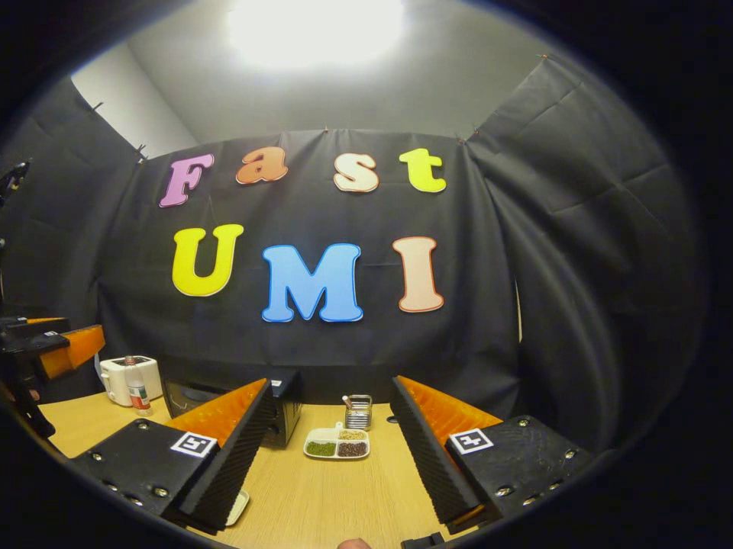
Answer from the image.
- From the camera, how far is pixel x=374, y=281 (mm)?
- about 833 mm
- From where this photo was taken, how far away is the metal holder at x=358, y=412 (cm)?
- about 56.5 cm
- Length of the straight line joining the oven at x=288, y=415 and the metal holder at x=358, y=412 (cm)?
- about 20.5 cm
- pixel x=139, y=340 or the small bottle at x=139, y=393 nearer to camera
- the small bottle at x=139, y=393
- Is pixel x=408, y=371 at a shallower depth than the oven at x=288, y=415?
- no
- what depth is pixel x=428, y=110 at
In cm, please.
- about 192.2 cm
